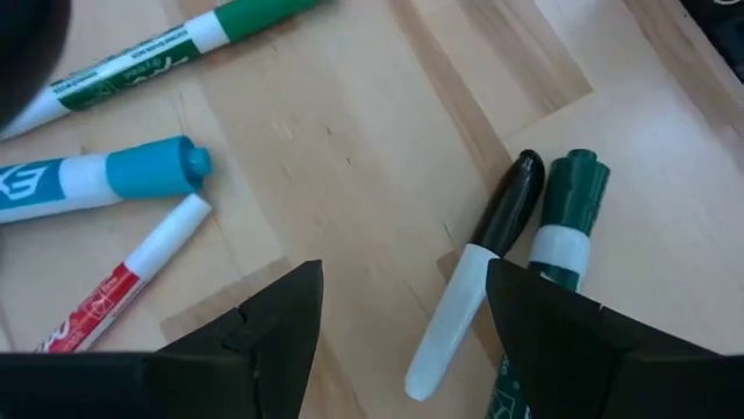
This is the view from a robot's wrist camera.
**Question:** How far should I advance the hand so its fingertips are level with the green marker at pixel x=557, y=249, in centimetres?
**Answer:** 0.9

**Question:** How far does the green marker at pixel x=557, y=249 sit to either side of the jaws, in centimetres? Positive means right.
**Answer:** 4.6

